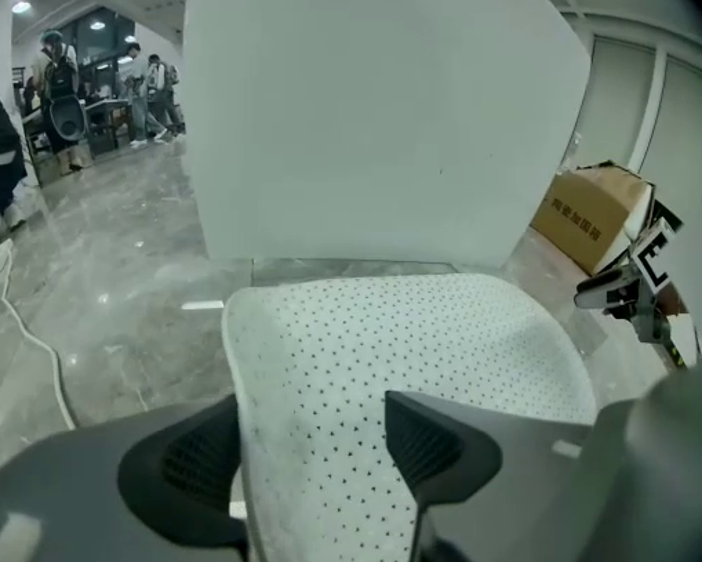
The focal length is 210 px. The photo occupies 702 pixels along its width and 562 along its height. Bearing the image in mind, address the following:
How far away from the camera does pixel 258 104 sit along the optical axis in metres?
0.190

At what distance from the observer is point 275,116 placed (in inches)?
8.28

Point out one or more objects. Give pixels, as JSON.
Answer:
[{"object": "white bathtub", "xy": [368, 95]}, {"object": "cardboard box", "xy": [589, 214]}]

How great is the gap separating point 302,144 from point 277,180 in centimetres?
6.0

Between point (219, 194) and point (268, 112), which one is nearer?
point (268, 112)

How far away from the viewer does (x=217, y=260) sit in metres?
0.316

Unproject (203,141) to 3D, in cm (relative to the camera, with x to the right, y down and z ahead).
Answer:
(-18.2, -18.6, 20.1)

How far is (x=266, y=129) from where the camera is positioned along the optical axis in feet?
0.701

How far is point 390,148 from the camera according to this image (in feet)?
0.901

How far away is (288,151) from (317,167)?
0.045m

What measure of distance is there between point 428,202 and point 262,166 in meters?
0.271

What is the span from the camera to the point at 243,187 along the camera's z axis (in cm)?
25.6

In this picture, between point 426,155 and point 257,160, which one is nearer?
point 257,160

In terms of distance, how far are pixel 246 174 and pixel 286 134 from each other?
0.253 ft

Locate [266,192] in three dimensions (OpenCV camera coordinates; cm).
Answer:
(-11.7, -12.8, 27.1)

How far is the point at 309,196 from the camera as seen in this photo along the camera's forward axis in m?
0.292

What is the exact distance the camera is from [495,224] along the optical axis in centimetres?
42.6

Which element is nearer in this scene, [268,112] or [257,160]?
[268,112]
